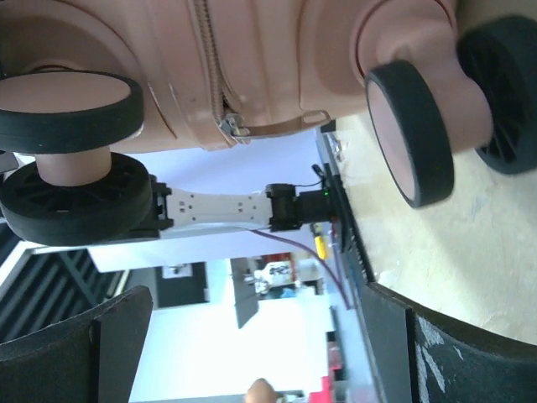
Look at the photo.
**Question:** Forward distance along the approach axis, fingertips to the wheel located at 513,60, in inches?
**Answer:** 0.8 inches.

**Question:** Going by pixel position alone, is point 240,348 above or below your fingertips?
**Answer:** Below.

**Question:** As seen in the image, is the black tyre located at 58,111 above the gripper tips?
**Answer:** Yes.

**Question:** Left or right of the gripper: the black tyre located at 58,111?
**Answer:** Left.

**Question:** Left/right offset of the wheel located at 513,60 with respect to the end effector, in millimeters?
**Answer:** Right: 75 millimeters.

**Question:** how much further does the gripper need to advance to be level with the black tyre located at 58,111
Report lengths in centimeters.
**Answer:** 1.0 centimeters.

